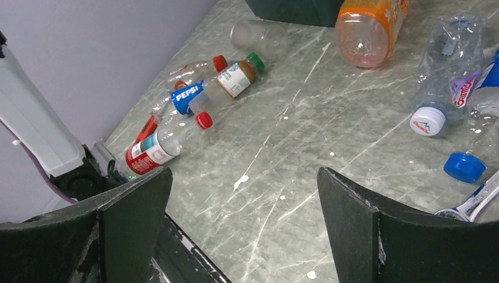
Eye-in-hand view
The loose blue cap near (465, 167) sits 23.9 cm from the gripper's fingertips.
